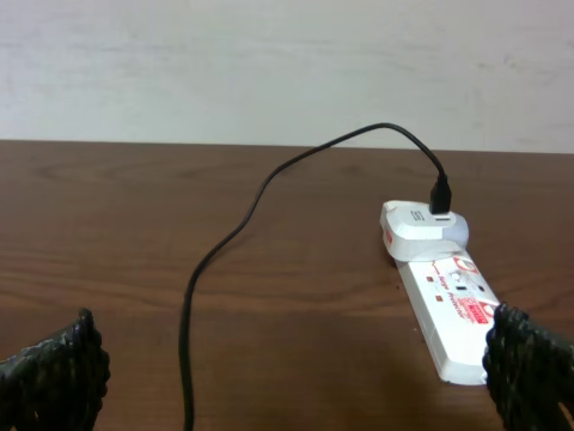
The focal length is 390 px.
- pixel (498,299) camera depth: 34 centimeters
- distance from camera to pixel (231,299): 33 centimeters
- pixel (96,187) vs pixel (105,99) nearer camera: pixel (96,187)
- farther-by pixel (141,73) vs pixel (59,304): 23 centimeters
